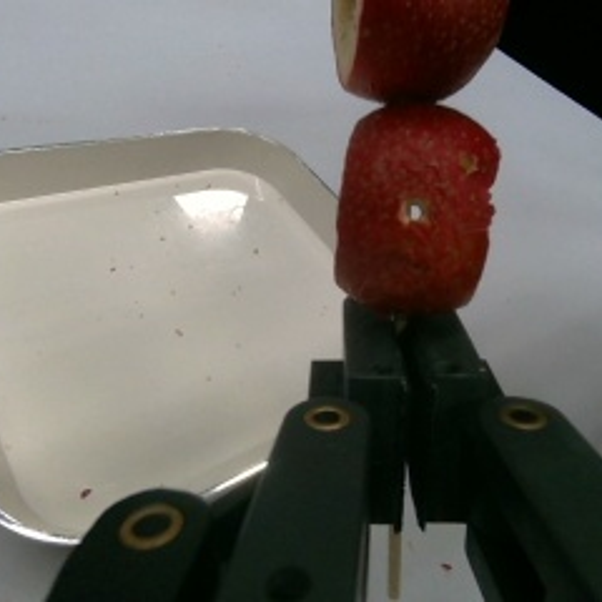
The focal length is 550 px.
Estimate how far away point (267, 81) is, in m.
0.333
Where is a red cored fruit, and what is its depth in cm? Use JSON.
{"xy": [415, 214], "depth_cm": 7.8}
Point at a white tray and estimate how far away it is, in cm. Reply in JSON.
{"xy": [116, 264], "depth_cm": 19.4}
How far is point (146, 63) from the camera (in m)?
0.308
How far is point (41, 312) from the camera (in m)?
0.172
